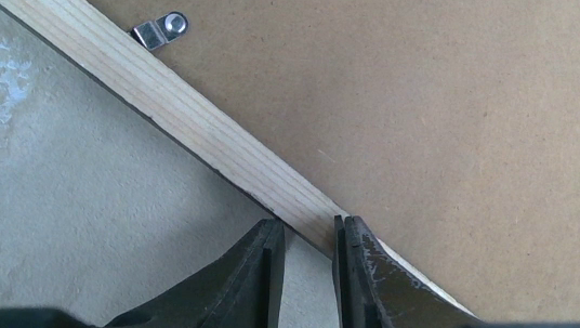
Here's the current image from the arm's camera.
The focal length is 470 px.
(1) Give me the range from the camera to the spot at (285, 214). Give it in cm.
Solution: Close to 14.6 centimeters.
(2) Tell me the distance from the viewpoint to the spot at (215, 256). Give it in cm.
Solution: Its depth is about 15.6 centimeters.
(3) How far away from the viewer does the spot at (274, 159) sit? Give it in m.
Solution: Somewhere near 0.145 meters.
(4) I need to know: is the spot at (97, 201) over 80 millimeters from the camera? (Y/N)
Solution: Y
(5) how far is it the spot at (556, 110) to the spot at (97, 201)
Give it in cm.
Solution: 18.3 centimeters
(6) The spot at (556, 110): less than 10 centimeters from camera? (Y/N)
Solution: N
